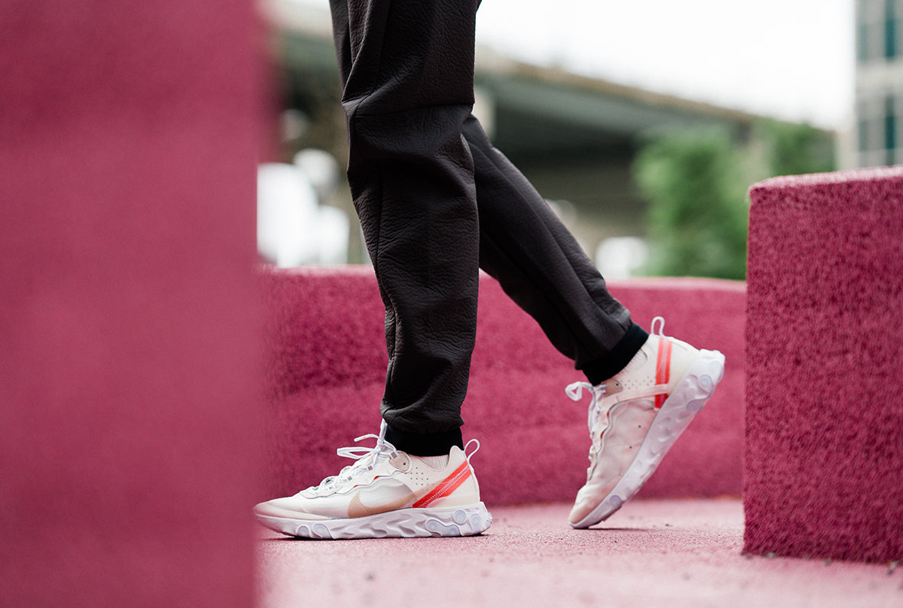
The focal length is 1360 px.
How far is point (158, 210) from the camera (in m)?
1.04
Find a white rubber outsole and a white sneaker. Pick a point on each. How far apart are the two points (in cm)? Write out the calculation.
White rubber outsole: pixel (388, 524), depth ≈ 171.4 cm
White sneaker: pixel (386, 498), depth ≈ 171.3 cm
Difference in the image plane ≈ 3.3 cm
Depth difference = 171.4 - 171.3 = 0.1 cm
Distance = sqrt(difference in the image plane^2 + depth difference^2) = sqrt(3.3^2 + 0.1^2) = 3.3 cm
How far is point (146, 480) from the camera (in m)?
1.04
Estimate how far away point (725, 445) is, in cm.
246.8
